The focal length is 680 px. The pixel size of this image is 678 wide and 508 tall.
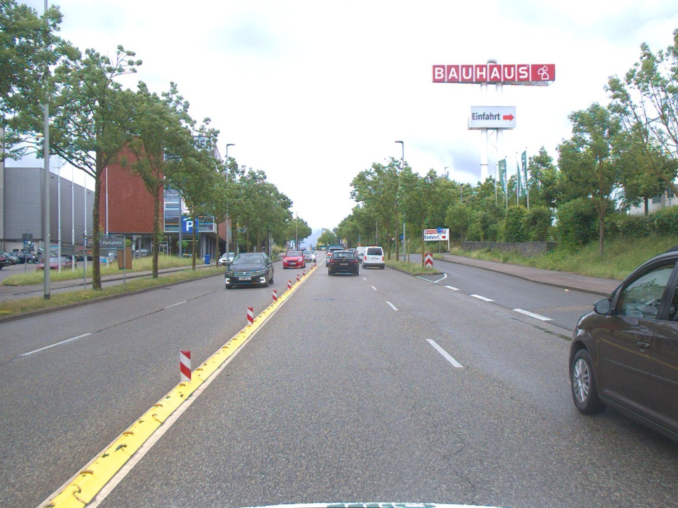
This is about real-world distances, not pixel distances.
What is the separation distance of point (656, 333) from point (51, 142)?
25.2 metres

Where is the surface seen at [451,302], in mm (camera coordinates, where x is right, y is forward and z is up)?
(3392, 20646, -1395)

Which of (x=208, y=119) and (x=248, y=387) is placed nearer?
(x=248, y=387)

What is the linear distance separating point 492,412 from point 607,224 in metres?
29.9

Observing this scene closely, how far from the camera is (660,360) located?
5.19 metres

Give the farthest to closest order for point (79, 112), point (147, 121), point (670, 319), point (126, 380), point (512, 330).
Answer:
point (147, 121) > point (79, 112) > point (512, 330) > point (126, 380) > point (670, 319)

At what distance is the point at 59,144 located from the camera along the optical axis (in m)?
26.4

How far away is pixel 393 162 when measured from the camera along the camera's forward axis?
64841 millimetres

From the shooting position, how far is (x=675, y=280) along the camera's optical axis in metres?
5.30

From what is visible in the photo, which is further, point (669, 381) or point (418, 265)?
point (418, 265)

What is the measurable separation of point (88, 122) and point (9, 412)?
22546 mm

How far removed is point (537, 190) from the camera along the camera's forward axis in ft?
185

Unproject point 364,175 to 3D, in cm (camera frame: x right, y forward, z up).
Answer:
(234, 6345, 692)

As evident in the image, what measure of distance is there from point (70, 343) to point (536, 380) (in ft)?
28.1

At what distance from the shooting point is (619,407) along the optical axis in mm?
5995

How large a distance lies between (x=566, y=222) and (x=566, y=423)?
128ft

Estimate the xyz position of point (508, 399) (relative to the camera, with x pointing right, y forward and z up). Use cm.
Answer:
(180, 727, -148)

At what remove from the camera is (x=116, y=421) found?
690 cm

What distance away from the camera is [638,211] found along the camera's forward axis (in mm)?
40755

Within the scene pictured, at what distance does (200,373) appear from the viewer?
25.8 ft

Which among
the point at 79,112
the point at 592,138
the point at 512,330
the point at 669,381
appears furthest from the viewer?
the point at 592,138

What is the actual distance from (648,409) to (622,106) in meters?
21.8

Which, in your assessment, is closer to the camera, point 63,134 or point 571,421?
point 571,421
